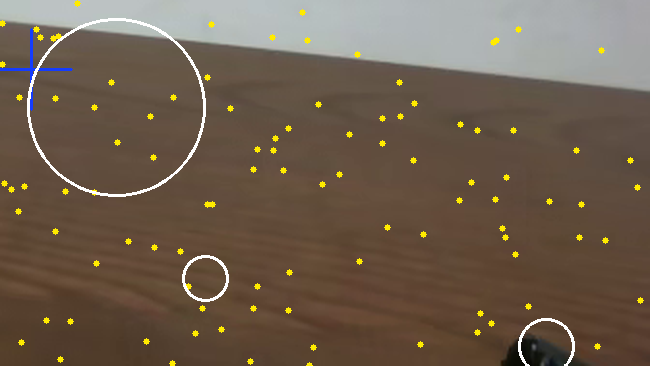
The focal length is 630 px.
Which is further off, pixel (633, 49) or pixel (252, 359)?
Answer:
Pixel (633, 49)
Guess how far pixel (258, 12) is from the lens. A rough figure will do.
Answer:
598 mm
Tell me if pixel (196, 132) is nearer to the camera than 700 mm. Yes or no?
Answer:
Yes
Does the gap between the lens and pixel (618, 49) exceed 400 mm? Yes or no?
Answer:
Yes
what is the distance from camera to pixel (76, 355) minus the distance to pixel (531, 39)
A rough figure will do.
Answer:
-343 mm
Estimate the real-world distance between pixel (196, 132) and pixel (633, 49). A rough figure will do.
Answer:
434 mm
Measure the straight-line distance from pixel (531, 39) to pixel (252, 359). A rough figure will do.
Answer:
454 mm
